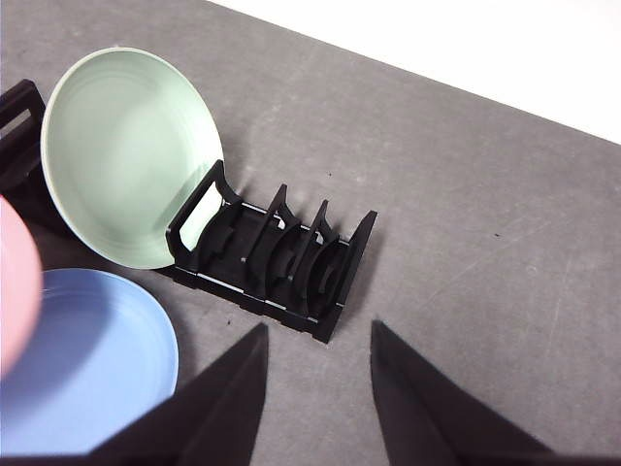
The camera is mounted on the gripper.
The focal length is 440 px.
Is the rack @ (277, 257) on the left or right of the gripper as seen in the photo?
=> left
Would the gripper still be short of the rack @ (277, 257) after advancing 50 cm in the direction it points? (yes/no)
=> no
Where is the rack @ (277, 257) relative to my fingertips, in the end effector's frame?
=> left: 4.3 cm, down: 12.3 cm, forward: 32.0 cm
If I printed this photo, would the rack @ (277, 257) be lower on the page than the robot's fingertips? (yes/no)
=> no
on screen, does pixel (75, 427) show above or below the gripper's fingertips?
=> below
